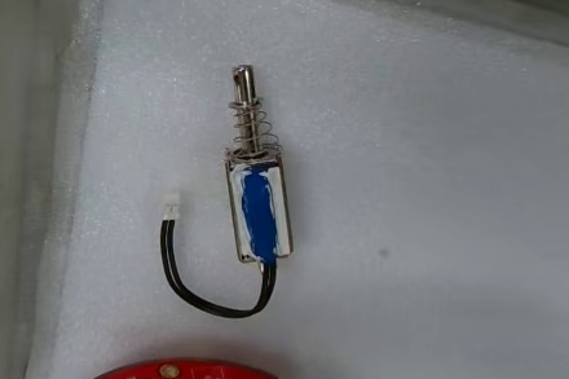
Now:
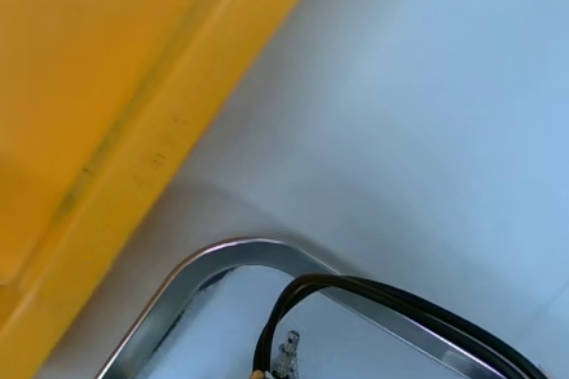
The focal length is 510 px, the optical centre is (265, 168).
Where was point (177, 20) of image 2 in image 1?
out of view
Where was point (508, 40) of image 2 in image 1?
out of view
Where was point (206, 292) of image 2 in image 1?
[82, 45]
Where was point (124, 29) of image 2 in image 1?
out of view
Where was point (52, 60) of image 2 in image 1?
out of view
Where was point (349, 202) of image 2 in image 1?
out of view
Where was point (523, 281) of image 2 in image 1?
out of view
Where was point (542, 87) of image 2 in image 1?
out of view
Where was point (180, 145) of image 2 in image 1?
out of view
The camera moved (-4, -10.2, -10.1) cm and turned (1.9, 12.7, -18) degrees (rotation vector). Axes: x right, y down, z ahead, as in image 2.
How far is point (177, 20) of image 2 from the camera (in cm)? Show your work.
In image 1: out of view, so can't triangulate
Depth by eye ≈ 19.0 cm
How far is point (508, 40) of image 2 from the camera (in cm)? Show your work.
In image 1: out of view, so can't triangulate
Depth by eye ≈ 20.8 cm
